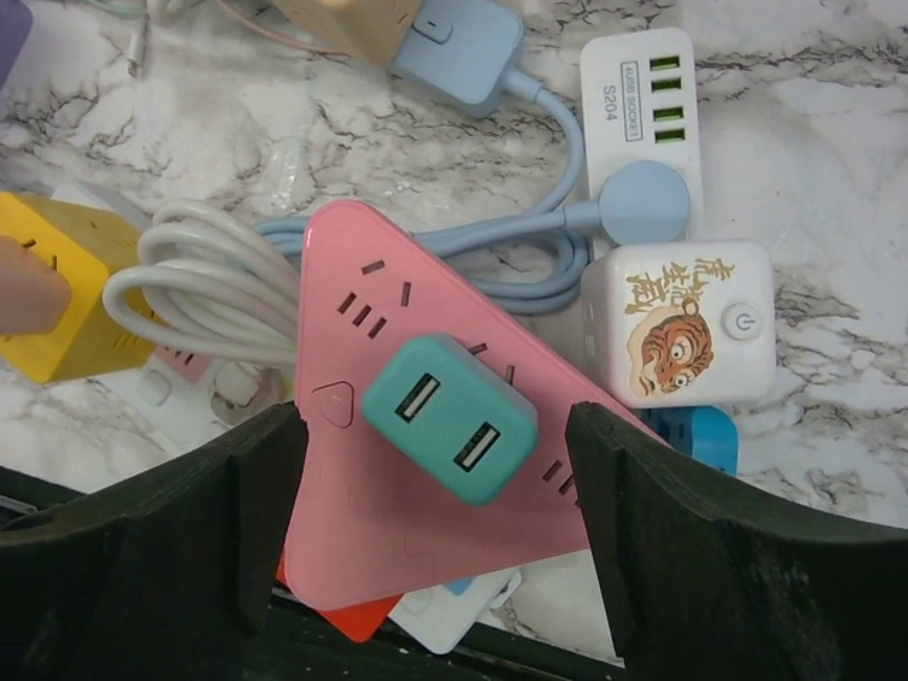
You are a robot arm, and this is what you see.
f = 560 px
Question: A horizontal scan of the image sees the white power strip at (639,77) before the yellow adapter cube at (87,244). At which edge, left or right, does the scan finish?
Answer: left

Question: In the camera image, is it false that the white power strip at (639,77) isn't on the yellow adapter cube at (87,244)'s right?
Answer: yes

